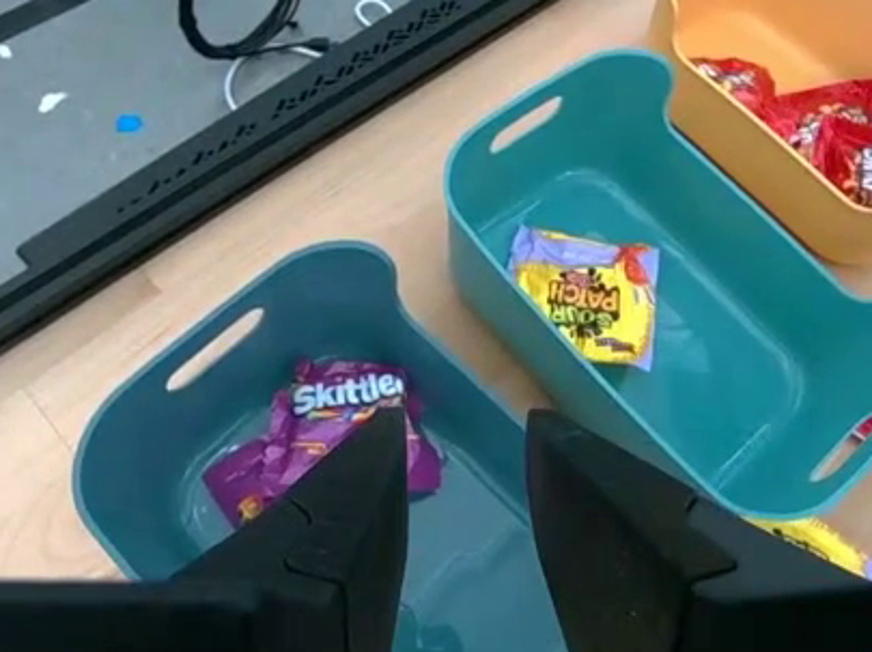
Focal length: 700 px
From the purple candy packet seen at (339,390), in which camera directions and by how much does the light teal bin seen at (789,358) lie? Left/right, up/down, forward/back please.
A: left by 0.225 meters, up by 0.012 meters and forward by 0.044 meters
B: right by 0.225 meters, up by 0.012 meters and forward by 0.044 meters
B
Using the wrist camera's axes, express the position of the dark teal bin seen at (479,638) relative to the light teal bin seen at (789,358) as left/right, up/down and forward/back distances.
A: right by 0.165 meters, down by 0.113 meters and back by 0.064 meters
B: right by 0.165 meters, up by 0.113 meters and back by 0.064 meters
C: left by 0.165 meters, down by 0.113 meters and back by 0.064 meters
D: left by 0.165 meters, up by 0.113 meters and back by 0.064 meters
C
